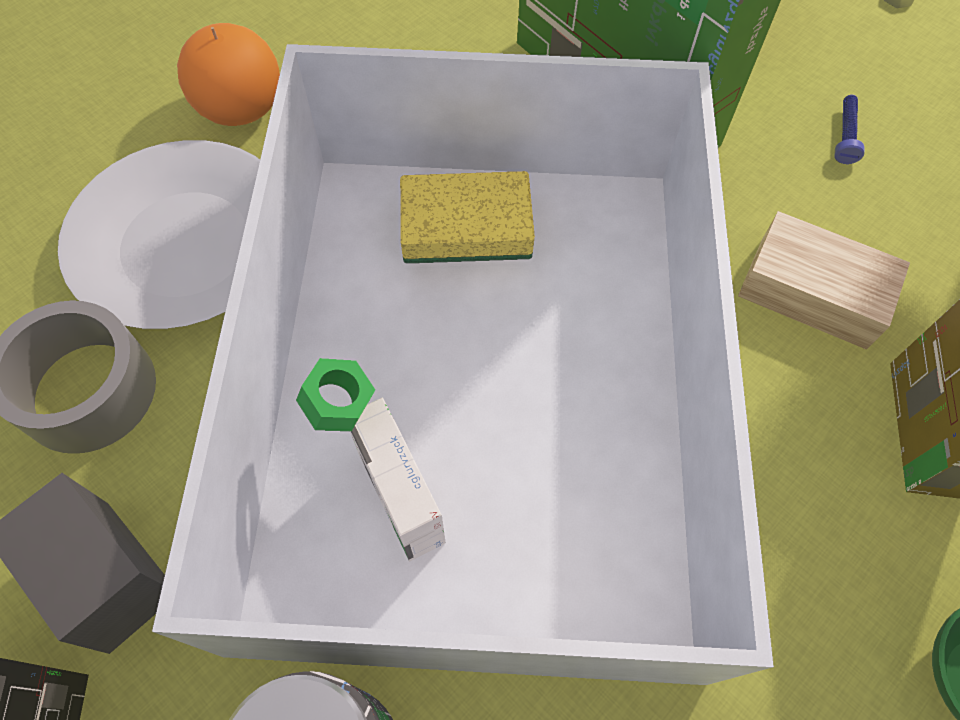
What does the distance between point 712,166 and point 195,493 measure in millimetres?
374

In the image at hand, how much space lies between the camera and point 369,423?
1.563 ft

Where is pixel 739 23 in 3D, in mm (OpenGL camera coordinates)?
(175, 227, -524)

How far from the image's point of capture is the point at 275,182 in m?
0.520

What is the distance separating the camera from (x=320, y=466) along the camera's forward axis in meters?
0.538

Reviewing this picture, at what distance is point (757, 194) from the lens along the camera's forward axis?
649 millimetres

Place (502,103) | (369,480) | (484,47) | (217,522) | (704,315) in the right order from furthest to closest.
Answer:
(484,47)
(502,103)
(369,480)
(704,315)
(217,522)

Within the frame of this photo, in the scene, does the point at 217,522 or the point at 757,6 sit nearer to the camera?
the point at 217,522

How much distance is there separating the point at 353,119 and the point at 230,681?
0.411 m

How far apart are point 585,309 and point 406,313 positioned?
0.137 metres

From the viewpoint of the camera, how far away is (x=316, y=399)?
454mm

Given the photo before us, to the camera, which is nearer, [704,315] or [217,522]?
[217,522]

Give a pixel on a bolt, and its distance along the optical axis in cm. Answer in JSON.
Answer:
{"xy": [849, 141], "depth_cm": 64.7}

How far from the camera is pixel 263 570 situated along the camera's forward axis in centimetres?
50.6

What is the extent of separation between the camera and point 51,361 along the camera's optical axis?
572 mm

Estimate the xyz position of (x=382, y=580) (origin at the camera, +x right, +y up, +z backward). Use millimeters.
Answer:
(-63, -143, -504)

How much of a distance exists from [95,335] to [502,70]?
35.2cm

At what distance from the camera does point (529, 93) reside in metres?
0.576
